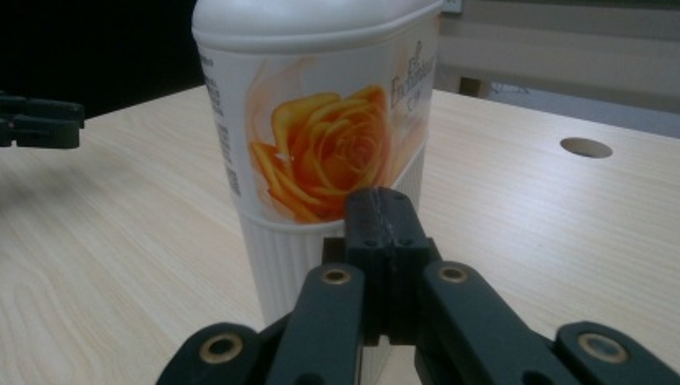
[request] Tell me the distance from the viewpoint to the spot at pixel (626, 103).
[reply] 1.335 meters
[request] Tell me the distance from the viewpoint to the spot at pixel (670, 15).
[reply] 1.158 meters
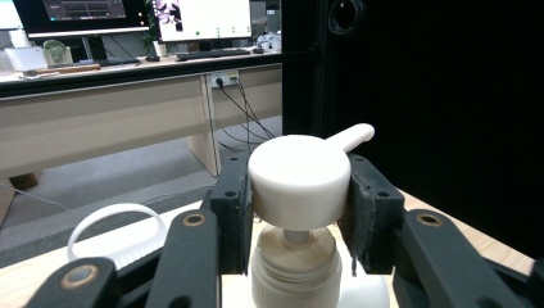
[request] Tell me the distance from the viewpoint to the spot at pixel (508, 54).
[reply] 0.849 meters
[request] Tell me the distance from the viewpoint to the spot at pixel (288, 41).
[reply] 1.315 meters
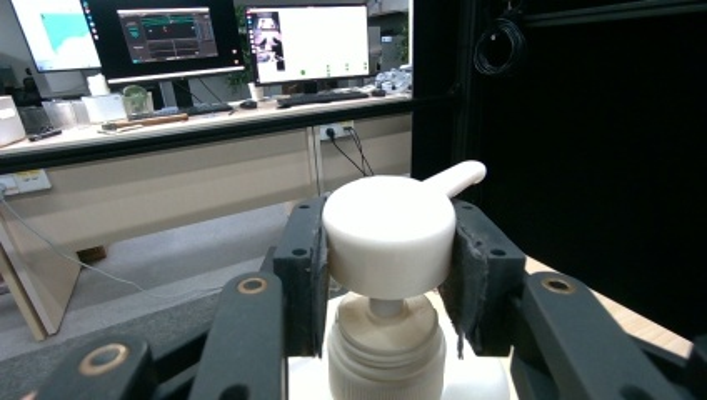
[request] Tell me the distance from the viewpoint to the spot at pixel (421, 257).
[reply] 0.085 meters
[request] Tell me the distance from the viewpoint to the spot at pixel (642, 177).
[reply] 1.001 meters
